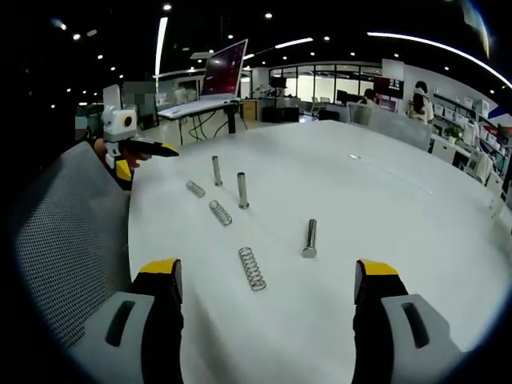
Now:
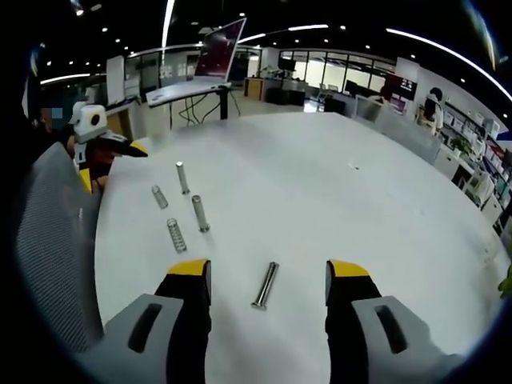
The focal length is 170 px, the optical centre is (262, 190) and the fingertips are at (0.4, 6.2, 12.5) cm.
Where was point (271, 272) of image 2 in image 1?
[312, 226]
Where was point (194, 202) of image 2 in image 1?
[239, 177]
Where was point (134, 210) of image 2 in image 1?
[171, 201]
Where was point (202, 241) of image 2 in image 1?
[243, 215]
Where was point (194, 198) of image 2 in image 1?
[239, 174]
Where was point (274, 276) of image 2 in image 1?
[314, 228]
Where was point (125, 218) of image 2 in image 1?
[162, 208]
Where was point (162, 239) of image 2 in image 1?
[206, 218]
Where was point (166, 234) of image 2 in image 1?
[208, 214]
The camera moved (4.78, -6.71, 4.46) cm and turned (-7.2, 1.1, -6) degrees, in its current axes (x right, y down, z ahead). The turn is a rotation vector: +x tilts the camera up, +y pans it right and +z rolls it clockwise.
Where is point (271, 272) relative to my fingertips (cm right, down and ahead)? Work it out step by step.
Match in image 1: (312, 226)
Lens distortion: too large to triangulate
Depth by eye ≈ 17.9 cm
Right of the camera ≈ 1.0 cm
Down from the camera ≈ 9.5 cm
Offset = (right, down, depth) - fingertips = (1.0, 9.5, 17.9) - (0.4, 6.2, 12.5) = (0.6, 3.3, 5.4) cm
Between the fingers? no
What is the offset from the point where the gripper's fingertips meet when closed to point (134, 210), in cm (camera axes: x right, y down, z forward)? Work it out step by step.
Match in image 1: (171, 201)
Lens distortion: too large to triangulate
Depth by eye ≈ 23.4 cm
Right of the camera ≈ -22.3 cm
Down from the camera ≈ 3.6 cm
Offset = (right, down, depth) - fingertips = (-22.3, 3.6, 23.4) - (0.4, 6.2, 12.5) = (-22.7, -2.6, 10.9) cm
Between the fingers? no
